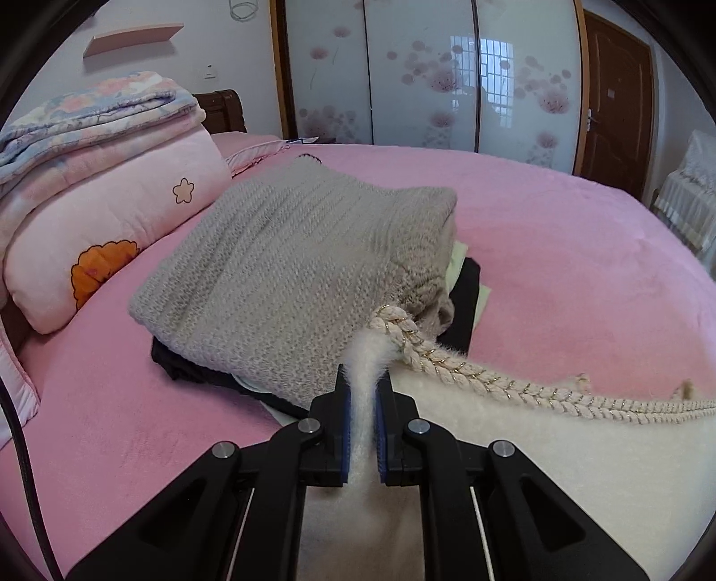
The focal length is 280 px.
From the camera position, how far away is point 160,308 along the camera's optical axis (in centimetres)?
16.4

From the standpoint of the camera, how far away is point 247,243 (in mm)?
208

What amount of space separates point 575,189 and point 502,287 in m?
0.751

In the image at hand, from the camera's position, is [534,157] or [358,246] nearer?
[358,246]

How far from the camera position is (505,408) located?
137 millimetres

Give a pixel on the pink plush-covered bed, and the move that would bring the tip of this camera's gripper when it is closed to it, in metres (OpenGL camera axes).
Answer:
(582,268), offset (0.338, 0.087, -0.176)

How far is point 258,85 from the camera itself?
1.312 meters

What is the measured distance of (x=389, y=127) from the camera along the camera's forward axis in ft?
4.970

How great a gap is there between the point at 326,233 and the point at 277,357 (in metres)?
0.108

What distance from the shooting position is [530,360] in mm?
206

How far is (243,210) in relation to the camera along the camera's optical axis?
8.63 inches

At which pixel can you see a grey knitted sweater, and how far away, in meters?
(296, 273), 0.187 meters

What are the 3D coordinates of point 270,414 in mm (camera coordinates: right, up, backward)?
(-64, -83, -187)

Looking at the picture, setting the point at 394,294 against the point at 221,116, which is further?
the point at 221,116

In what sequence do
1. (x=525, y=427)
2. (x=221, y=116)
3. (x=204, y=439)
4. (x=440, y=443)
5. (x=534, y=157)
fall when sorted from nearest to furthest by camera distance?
(x=440, y=443), (x=525, y=427), (x=204, y=439), (x=221, y=116), (x=534, y=157)

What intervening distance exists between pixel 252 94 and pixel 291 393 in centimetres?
192.5

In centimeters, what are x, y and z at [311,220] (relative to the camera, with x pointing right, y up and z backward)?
(-3.9, 7.1, -22.6)

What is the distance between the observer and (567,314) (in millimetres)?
243

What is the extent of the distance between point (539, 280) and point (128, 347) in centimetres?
50.4
